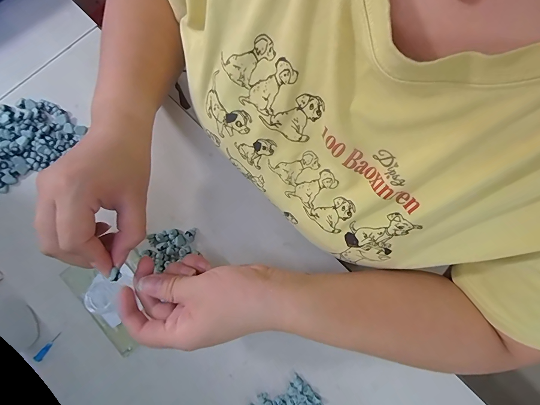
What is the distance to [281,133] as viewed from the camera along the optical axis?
0.23 meters

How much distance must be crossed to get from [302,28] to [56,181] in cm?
18.0

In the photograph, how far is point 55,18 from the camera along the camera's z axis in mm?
367

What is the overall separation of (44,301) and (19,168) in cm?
14.5

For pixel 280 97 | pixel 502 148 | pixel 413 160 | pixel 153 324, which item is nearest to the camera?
pixel 502 148

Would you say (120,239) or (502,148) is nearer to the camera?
(502,148)

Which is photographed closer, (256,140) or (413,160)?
(413,160)

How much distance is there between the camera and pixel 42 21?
36.7 cm

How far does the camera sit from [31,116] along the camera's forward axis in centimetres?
33.4

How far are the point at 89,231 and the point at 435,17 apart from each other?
9.12 inches

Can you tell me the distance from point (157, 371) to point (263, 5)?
12.83 inches

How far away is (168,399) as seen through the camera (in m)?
0.29

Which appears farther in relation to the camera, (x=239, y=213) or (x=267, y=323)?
(x=239, y=213)

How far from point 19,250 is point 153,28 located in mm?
265

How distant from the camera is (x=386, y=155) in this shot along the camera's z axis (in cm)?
19.6

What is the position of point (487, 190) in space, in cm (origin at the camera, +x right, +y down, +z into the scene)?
(12.7, -0.7, 17.4)

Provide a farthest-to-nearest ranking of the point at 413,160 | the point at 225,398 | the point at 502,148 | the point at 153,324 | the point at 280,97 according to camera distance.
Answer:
the point at 225,398
the point at 153,324
the point at 280,97
the point at 413,160
the point at 502,148

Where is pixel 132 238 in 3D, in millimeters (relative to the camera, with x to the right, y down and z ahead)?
(-104, 27, 225)

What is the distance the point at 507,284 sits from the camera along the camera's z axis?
0.23 metres

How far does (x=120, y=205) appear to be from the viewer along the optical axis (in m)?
0.22

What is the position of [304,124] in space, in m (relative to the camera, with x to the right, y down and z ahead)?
(0.025, -0.057, 0.218)

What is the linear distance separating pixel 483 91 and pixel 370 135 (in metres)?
0.06

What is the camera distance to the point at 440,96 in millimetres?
155
